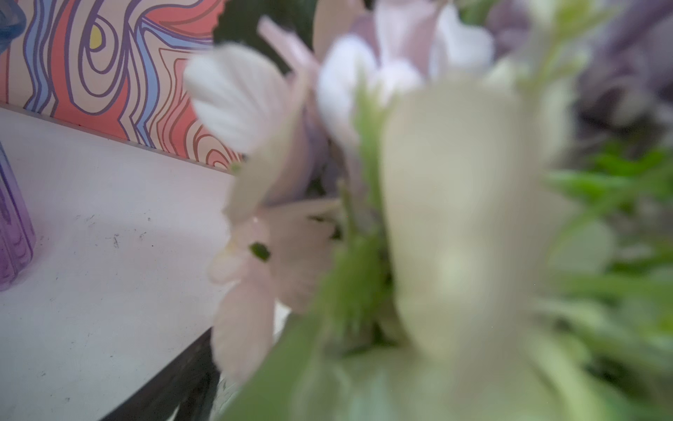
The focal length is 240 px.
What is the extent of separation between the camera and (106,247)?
0.281 m

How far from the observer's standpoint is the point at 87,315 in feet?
0.755

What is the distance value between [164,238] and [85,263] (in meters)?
0.081

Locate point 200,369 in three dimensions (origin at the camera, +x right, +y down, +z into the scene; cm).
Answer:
(-4.7, 5.2, 8.0)

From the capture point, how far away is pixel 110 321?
0.236m

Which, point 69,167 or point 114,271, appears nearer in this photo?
point 114,271

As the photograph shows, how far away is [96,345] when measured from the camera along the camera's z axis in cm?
21.9

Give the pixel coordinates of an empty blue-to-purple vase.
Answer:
(10,226)

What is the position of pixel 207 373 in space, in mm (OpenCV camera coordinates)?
(-47, 56, 85)

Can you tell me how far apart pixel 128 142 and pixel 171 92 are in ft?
0.400

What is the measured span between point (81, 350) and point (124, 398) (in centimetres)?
5.7

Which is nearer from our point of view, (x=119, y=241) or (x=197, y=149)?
(x=119, y=241)

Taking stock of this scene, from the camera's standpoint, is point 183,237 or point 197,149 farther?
point 197,149

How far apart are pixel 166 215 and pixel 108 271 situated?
10.8cm

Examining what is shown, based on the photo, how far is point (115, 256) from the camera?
11.04 inches

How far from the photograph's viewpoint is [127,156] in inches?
15.56

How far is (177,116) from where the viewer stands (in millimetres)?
453

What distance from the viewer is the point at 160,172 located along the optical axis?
16.25 inches
